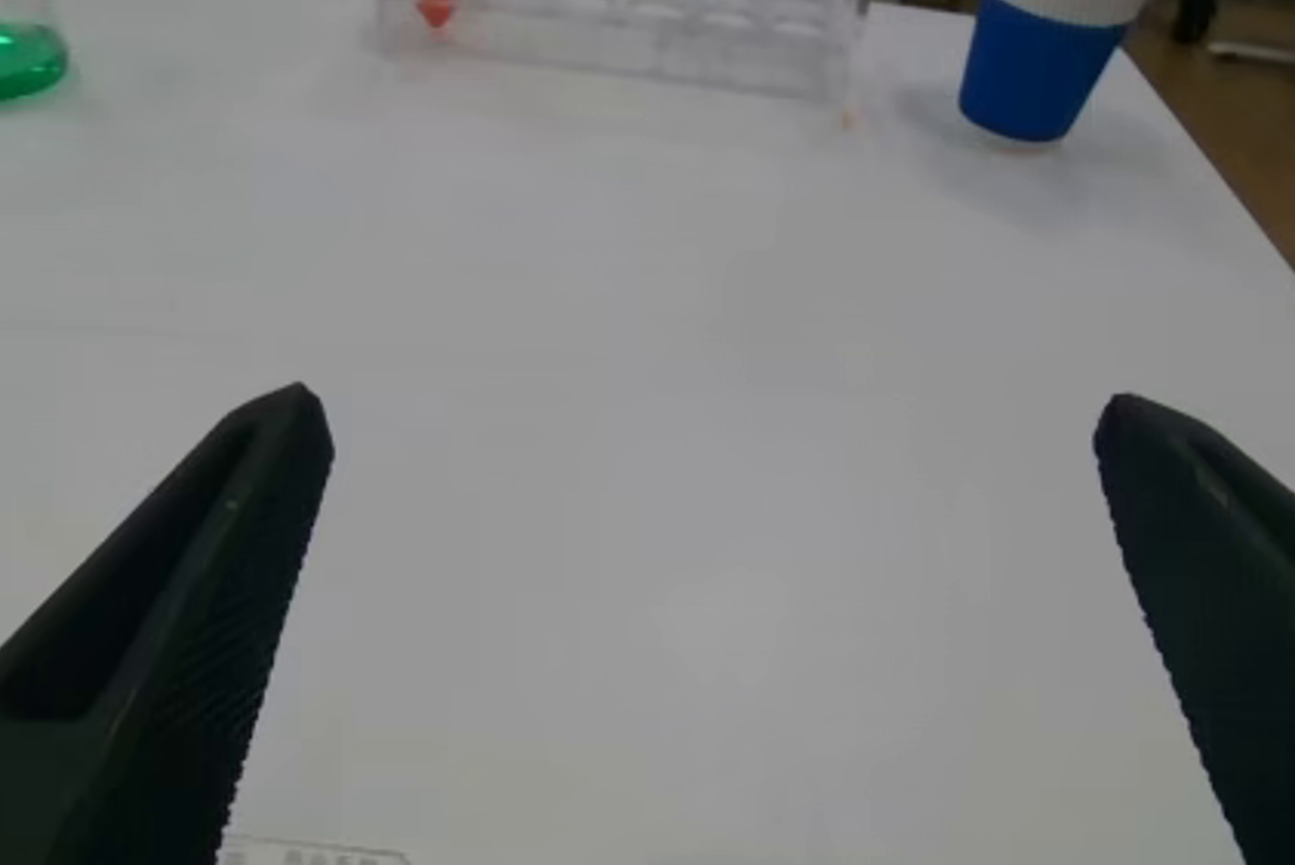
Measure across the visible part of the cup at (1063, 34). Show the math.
True size ≈ 6.3 cm
Endpoints: (979, 17), (1114, 45)
Size in pixels = √((1114 - 979)² + (45 - 17)²) = 138 px
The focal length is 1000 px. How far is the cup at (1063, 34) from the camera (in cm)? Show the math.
Depth = focal length · true size / size in pixels = 1000 · 6.3 / 138 = 45.7 cm
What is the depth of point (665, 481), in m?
0.31
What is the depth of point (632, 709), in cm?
25.5
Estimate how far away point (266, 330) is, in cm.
34.2
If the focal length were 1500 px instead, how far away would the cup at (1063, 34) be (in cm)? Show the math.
Depth = focal length · true size / size in pixels = 1500 · 6.3 / 138 = 68.5 cm
